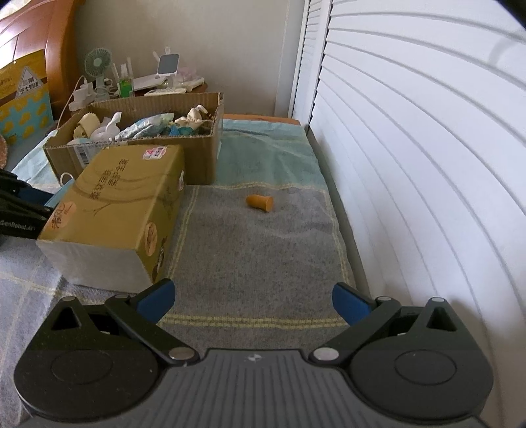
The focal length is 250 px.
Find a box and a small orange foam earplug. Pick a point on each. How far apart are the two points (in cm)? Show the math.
Box: pixel (107, 236), depth ~ 13.8 cm
Small orange foam earplug: pixel (256, 201), depth ~ 23.7 cm
Gap across the image ~ 10.2 cm
Depth gap = 23.7 - 13.8 = 9.9 cm
Straight-line distance = sqrt(gap across the image**2 + depth gap**2) = sqrt(10.2**2 + 9.9**2) = 14.2 cm
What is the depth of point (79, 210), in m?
0.149
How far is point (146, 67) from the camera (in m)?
0.754
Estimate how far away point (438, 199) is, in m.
0.122
